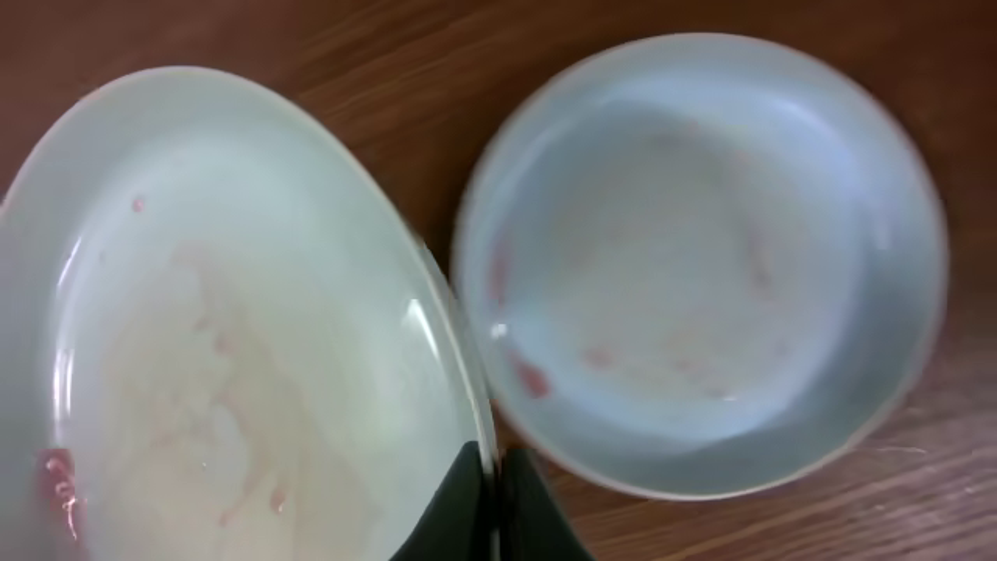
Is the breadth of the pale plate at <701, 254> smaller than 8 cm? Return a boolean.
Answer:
false
